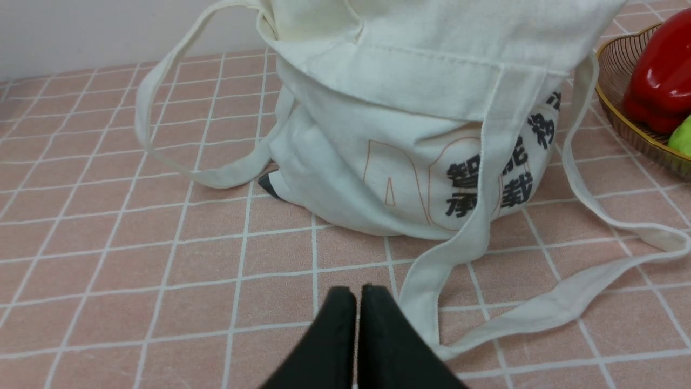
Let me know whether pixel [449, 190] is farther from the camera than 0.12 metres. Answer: Yes
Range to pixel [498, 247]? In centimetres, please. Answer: Approx. 30.7 centimetres
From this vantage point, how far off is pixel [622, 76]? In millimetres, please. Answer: Approx. 390 millimetres
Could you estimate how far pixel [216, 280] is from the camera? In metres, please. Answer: Approx. 0.309 metres
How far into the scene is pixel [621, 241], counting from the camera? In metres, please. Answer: Approx. 0.299 metres
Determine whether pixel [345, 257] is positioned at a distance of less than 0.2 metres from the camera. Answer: No
